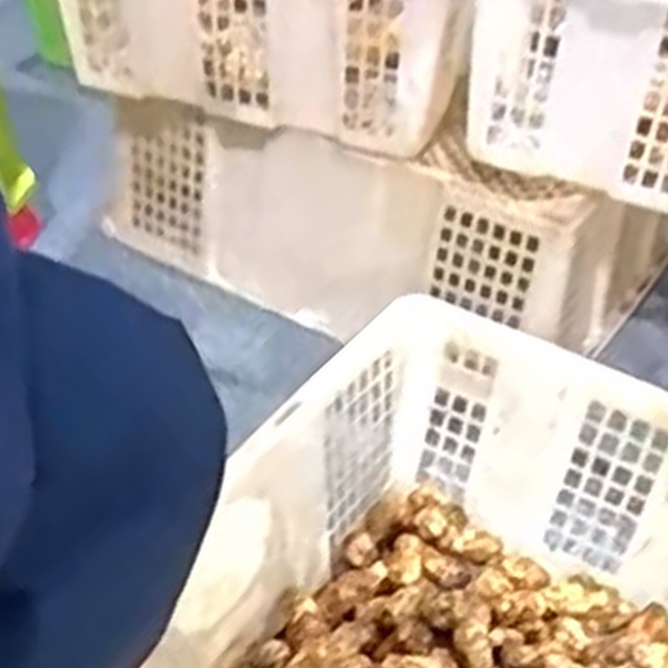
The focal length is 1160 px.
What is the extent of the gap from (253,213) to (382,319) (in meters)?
0.263

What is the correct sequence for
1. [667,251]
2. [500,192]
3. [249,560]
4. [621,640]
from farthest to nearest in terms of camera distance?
[667,251], [500,192], [621,640], [249,560]

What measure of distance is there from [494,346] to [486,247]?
0.502 ft

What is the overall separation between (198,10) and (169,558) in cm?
62.5

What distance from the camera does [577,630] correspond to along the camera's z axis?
29.70 inches

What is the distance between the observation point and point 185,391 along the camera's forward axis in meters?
0.363

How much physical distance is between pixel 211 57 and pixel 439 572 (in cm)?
42.5

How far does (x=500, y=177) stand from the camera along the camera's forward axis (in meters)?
0.908

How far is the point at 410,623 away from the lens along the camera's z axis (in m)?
0.731

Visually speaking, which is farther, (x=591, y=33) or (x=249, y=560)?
(x=591, y=33)

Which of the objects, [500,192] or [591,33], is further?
[500,192]

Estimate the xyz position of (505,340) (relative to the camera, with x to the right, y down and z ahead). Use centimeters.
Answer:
(11.2, 0.6, 76.8)

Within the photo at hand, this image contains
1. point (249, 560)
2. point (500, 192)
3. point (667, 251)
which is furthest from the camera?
point (667, 251)

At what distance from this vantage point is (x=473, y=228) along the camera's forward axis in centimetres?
90.6

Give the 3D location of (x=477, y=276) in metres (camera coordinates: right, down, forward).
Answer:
(0.111, -0.042, 0.918)

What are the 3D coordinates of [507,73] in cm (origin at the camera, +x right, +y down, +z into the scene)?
(11.9, -17.6, 84.0)

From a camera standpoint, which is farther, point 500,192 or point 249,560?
point 500,192

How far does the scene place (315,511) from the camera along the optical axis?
0.734 meters

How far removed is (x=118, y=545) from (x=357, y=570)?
45.6cm

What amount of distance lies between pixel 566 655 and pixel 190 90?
519 mm

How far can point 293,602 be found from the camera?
72.8cm

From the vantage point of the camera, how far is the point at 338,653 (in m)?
0.703

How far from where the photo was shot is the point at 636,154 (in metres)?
0.841
